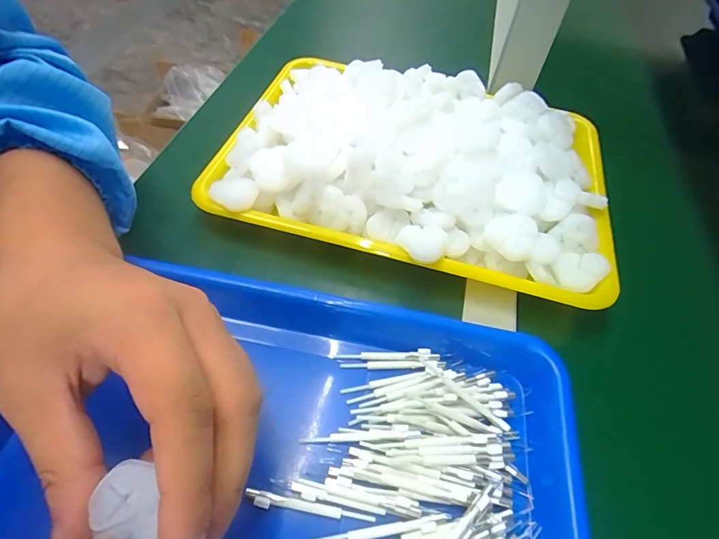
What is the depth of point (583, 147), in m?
0.34
